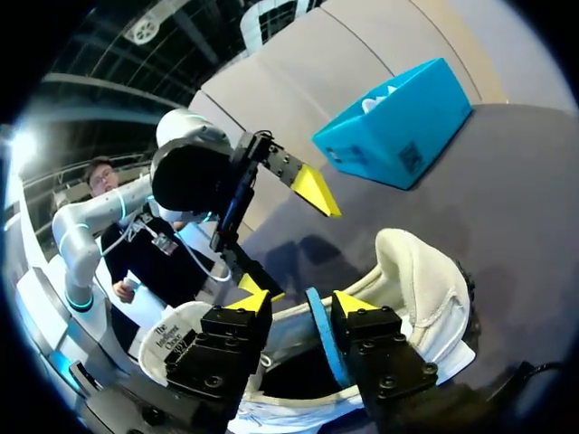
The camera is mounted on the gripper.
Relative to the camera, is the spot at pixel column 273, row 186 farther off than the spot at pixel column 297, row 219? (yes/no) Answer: Yes
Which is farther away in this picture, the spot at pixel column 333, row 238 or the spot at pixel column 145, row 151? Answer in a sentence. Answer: As for the spot at pixel column 333, row 238 and the spot at pixel column 145, row 151, the farther away is the spot at pixel column 145, row 151.
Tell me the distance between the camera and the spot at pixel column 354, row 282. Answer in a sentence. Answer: Seen from the camera, the spot at pixel column 354, row 282 lies at a depth of 23.7 centimeters.
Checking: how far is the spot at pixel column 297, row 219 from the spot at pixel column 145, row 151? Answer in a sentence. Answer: A straight line from the spot at pixel column 297, row 219 to the spot at pixel column 145, row 151 would be 640.9 centimeters long.
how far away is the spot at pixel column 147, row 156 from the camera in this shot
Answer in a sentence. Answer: From the lens, the spot at pixel column 147, row 156 is about 427.8 centimeters away.
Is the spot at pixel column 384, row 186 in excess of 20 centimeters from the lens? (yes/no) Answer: Yes
